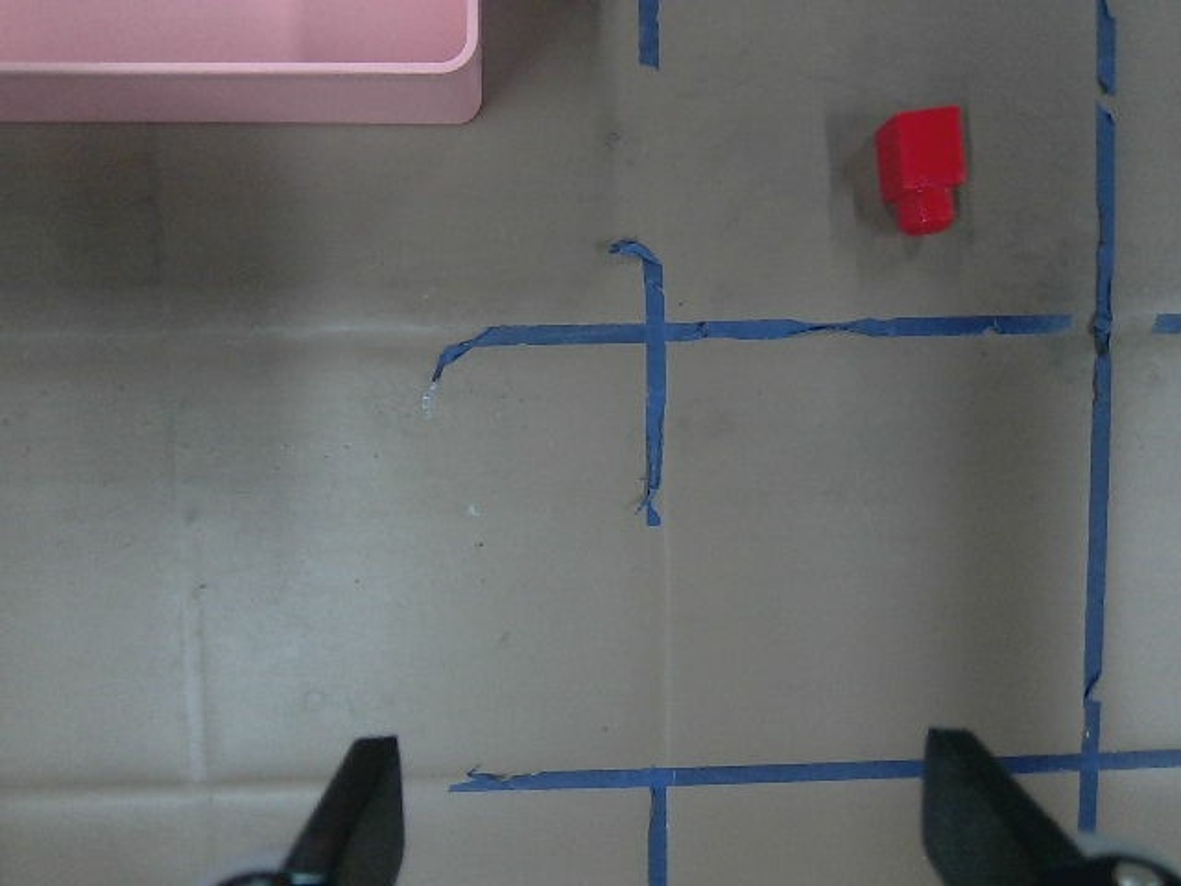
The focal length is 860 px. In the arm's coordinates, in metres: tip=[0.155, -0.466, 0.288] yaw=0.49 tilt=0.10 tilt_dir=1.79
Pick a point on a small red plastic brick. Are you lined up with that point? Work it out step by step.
Small red plastic brick: at (919, 163)
Going straight down, the gripper lands at: (604, 545)
Offset right in the image ≈ 0.154 m
Offset up in the image ≈ 0.187 m
Image right, in the arm's axes = (cos(yaw), sin(yaw)) = (cos(0.49), sin(0.49)) = (0.882, 0.471)
Image up, in the arm's axes = (-sin(yaw), cos(yaw)) = (-0.471, 0.882)
Move = offset right × image right + offset up × image up = 0.154 × (0.882, 0.471) + 0.187 × (-0.471, 0.882) = (0.048, 0.237) m
Goal = tip + move = (0.155, -0.466) + (0.048, 0.237) = (0.203, -0.229) m
Distance to move = √(0.048² + 0.237²) = 0.242 m
Lined up (within 0.02 m)? 0.242 ≥ 0.02, so no
